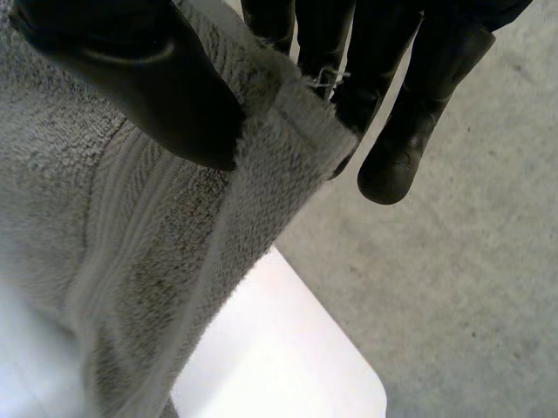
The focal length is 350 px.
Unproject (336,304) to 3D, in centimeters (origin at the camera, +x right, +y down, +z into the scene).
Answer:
(13.0, 21.3, 74.4)

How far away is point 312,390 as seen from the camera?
53.3cm

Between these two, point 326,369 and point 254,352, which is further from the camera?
point 326,369

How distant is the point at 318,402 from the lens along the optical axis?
20.60 inches

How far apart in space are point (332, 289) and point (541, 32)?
1.919 ft

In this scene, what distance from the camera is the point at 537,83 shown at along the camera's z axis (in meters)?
0.556

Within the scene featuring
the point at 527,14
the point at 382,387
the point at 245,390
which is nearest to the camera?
the point at 245,390

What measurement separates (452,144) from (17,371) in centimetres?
68.0

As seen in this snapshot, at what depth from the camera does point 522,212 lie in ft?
1.927

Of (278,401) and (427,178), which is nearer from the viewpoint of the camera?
(278,401)

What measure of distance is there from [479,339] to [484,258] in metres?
0.156

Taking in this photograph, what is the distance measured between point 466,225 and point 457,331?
0.207 m

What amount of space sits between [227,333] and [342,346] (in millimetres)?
311

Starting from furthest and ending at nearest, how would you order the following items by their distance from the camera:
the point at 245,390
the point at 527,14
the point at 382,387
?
1. the point at 382,387
2. the point at 527,14
3. the point at 245,390

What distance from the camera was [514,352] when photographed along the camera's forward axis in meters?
0.617

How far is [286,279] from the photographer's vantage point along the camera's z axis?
0.715 m

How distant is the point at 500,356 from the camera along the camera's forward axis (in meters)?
0.627

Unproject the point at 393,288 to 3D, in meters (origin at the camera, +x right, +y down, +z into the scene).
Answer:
(0.238, 0.167, 0.692)

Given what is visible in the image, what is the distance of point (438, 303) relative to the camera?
661 millimetres

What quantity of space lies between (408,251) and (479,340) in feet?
0.681

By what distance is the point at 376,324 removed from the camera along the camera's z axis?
71.4cm

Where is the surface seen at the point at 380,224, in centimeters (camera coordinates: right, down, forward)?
(21.0, 3.6, 69.0)
